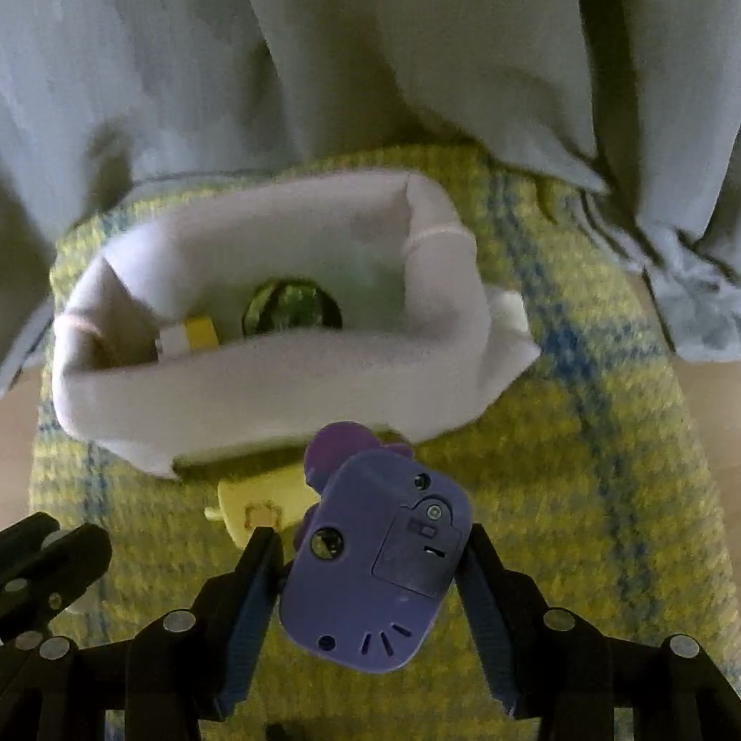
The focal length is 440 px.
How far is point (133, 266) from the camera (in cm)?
24.2
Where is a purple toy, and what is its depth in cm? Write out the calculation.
Location: (382, 540)
Edge pixels: (301, 526), (450, 582)
Apparent size = sqrt((450 - 301)^2 + (582 - 526)^2) = 159 px
Physical size ≈ 4.0 cm
Distance = focal length * physical size / apparent size = 440 * 4.0 / 159 = 11.1 cm
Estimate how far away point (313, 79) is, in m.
0.226
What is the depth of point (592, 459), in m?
0.258
